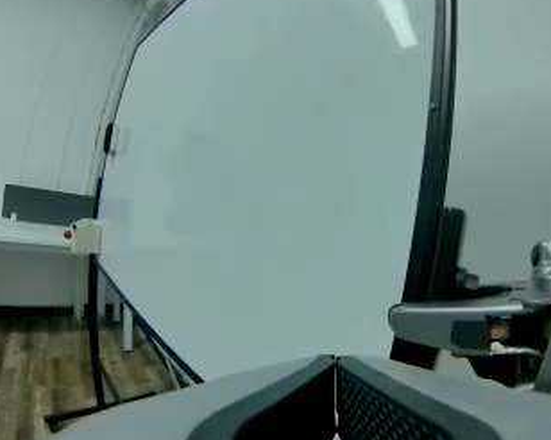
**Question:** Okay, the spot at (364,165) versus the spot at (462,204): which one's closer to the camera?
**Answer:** the spot at (364,165)

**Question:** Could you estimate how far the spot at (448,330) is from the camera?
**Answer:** 14.5 centimeters

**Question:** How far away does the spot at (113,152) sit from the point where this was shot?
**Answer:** 109.0 centimeters

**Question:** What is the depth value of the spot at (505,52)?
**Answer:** 42.7 centimeters

